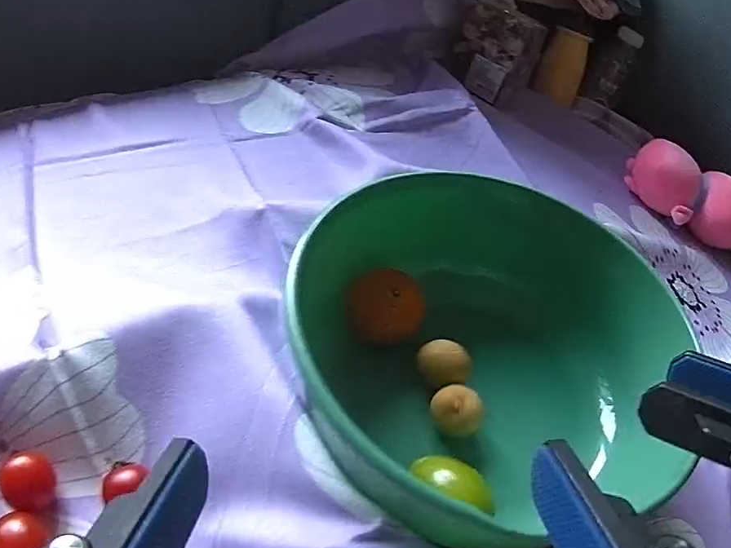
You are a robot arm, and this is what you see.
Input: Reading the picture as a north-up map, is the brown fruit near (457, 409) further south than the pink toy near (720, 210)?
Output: yes
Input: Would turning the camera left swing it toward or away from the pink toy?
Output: away from
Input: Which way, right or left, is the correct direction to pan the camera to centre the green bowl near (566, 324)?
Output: right
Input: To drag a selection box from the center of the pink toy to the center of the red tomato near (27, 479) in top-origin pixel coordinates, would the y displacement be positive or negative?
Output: positive
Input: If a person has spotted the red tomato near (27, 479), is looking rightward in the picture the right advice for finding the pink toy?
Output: yes
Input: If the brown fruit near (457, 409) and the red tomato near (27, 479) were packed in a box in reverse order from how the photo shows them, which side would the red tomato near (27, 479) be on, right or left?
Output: right
